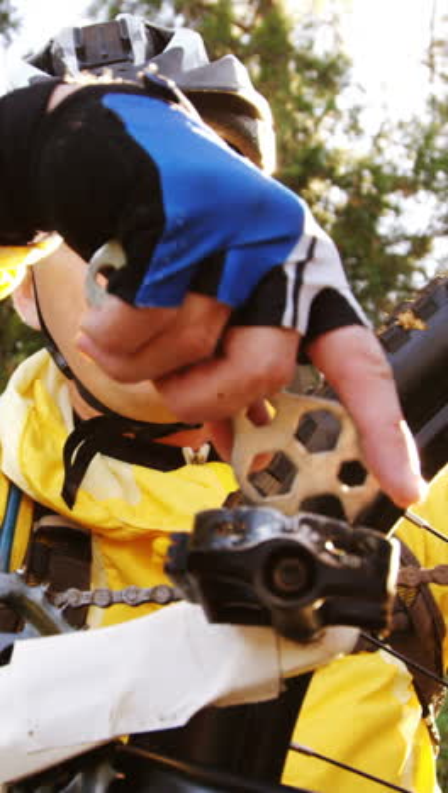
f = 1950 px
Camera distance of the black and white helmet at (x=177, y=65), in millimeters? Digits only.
1622
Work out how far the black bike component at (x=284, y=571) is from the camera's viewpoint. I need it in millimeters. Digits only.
830
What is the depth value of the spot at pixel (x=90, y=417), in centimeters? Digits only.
151.0
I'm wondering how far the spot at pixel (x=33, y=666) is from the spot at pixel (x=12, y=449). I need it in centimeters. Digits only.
54.4
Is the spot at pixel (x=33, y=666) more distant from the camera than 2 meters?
Nope
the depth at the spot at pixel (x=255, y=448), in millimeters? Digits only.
854
